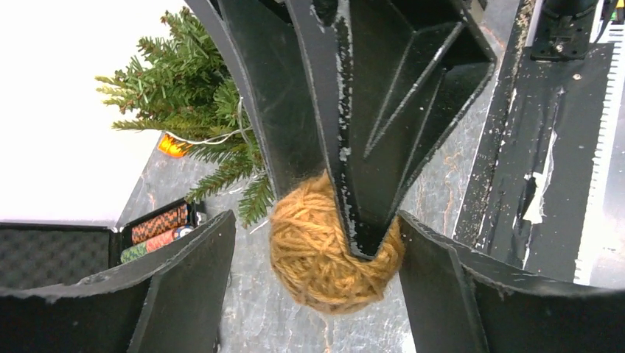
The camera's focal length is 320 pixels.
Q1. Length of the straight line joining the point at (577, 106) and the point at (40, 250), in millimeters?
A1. around 922mm

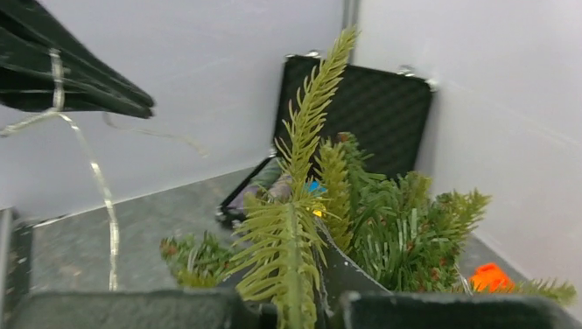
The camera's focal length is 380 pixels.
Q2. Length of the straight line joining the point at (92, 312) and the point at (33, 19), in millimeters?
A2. around 206mm

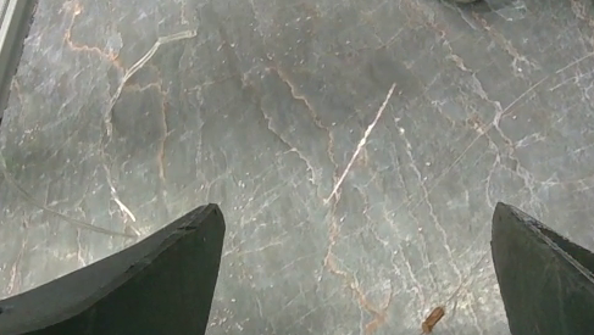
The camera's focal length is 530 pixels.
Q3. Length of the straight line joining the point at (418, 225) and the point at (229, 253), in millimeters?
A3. around 101mm

